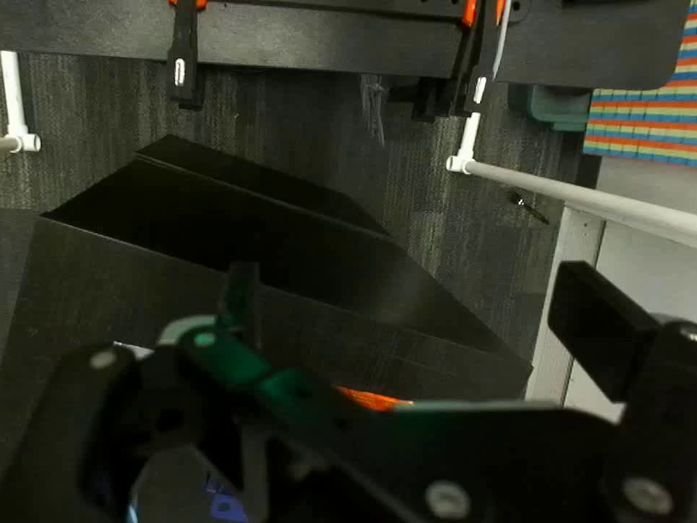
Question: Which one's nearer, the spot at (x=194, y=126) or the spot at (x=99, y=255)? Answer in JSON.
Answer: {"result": "spot at (x=99, y=255)"}

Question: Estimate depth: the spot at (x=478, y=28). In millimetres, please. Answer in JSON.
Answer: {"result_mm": 580}

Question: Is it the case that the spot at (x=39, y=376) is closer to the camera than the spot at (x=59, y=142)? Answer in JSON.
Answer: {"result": true}

